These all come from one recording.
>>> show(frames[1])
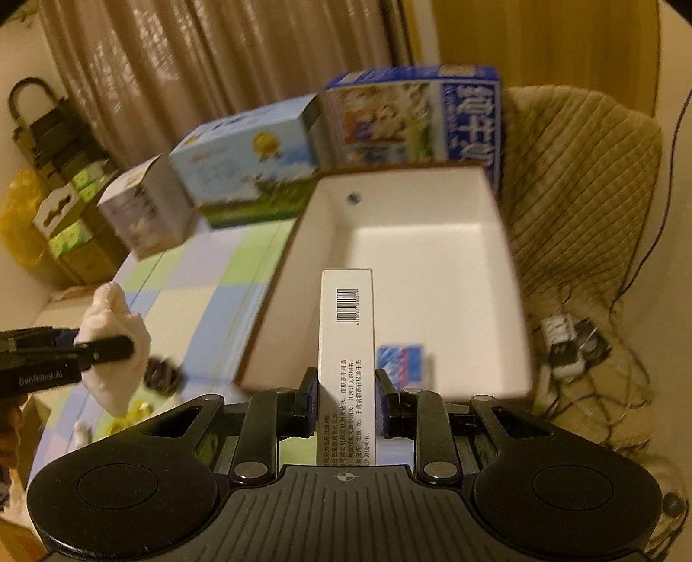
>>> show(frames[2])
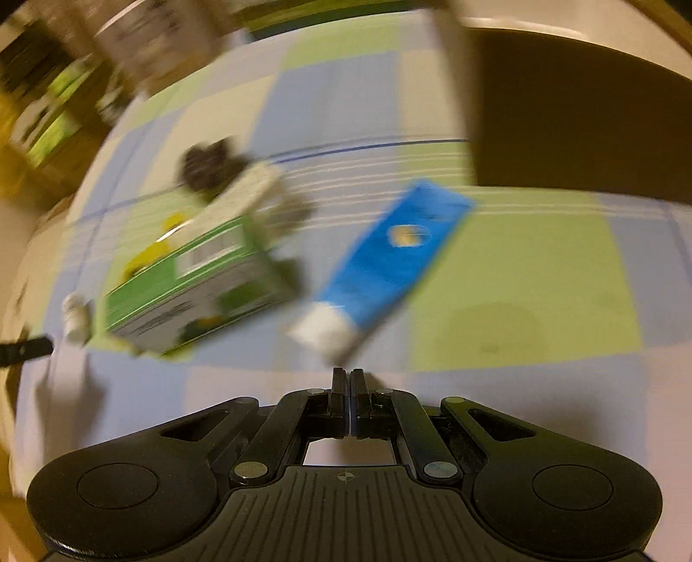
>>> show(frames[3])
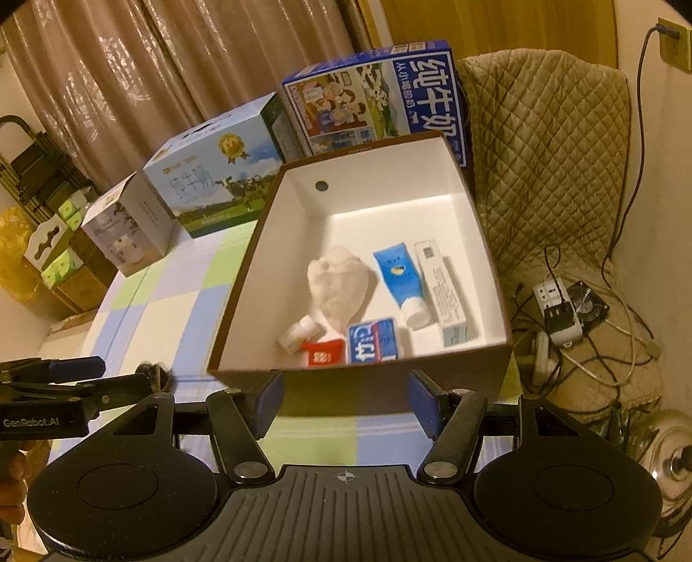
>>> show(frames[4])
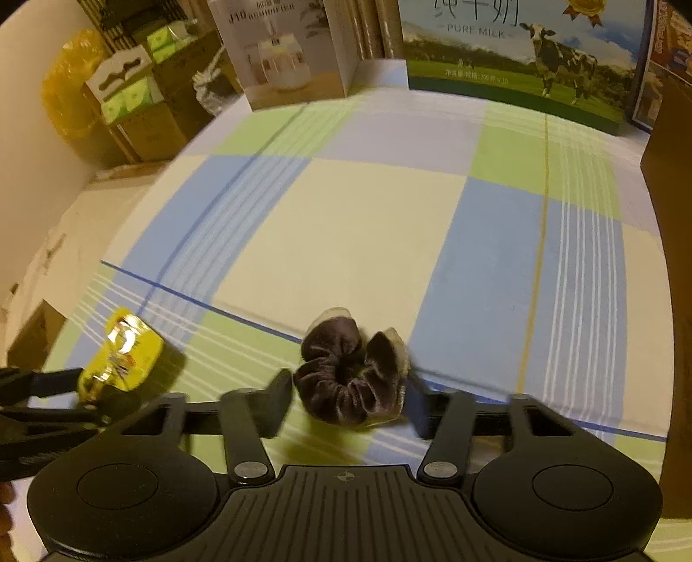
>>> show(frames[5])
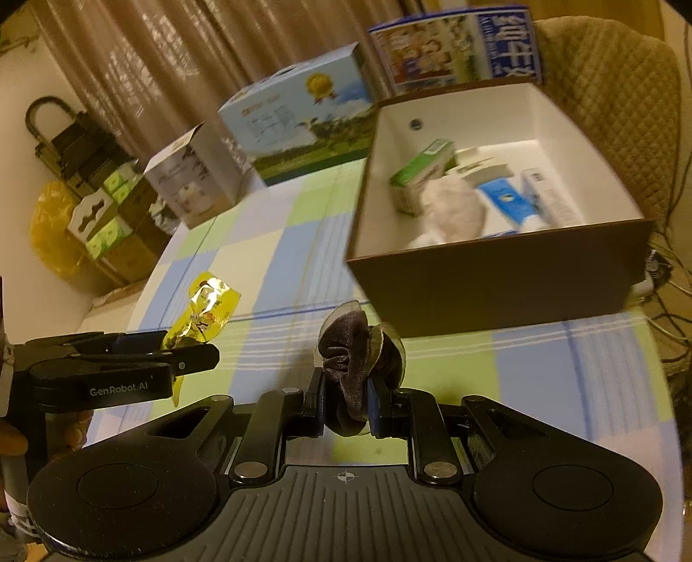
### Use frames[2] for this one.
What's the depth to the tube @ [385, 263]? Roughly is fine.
About 0.18 metres.

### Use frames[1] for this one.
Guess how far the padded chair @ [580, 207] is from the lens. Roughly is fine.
It's roughly 0.53 metres from the lens.

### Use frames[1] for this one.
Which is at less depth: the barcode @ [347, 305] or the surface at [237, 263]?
The barcode @ [347, 305].

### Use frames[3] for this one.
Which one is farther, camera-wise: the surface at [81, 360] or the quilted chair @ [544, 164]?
I think the quilted chair @ [544, 164].

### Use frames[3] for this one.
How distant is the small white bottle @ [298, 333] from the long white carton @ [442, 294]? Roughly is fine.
~0.17 metres

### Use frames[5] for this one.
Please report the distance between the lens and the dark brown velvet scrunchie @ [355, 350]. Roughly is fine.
It's roughly 0.13 metres from the lens.

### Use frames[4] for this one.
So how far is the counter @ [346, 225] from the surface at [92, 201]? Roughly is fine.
About 1.31 metres.

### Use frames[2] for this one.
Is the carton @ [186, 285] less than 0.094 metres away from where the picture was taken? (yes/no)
No.

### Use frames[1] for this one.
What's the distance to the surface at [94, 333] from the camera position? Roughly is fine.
0.21 metres, roughly.

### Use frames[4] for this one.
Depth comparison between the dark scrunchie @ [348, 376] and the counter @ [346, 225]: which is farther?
My answer is the counter.

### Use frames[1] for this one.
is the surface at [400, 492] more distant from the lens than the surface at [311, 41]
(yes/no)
No.

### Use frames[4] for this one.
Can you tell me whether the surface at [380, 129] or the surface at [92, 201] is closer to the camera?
The surface at [380, 129], I think.

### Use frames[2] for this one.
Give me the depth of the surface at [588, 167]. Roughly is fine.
Close to 0.16 metres.

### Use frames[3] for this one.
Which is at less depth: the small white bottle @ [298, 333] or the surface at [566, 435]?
The closer one is the surface at [566, 435].

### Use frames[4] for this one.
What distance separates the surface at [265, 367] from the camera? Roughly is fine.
0.19 metres from the camera.

